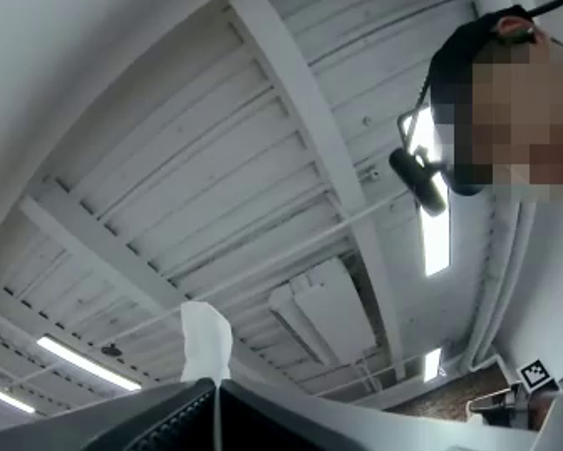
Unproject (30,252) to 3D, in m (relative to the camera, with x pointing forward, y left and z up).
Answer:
(1.602, 2.285, -0.183)

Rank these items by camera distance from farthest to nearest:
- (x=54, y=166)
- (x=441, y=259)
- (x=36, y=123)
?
(x=441, y=259) > (x=54, y=166) > (x=36, y=123)

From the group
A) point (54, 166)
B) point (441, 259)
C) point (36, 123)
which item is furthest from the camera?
point (441, 259)

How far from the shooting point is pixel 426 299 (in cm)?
324.5

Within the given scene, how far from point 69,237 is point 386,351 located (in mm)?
4587

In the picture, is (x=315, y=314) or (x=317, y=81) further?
(x=315, y=314)

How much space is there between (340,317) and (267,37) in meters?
2.337

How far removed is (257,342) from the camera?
10.009ft

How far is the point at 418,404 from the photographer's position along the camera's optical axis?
3.973 m

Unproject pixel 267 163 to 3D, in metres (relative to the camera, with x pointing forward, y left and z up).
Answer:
(1.770, 0.090, 0.432)

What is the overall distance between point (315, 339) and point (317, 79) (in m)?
2.385

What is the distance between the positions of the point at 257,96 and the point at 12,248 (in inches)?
100.23

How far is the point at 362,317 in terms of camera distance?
2.570 metres

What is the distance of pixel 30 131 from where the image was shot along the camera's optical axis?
85.0 cm

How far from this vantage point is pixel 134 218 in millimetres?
1738

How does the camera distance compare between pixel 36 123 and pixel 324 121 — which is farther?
pixel 324 121

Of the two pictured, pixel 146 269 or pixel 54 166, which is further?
pixel 146 269

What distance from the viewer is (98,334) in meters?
2.404

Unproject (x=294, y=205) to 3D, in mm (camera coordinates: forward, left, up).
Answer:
(2011, -99, 157)

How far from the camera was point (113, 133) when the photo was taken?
137.4 centimetres

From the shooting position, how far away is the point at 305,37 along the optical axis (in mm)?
1387

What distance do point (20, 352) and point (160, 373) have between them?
8.105ft

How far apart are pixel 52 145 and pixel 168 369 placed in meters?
3.472
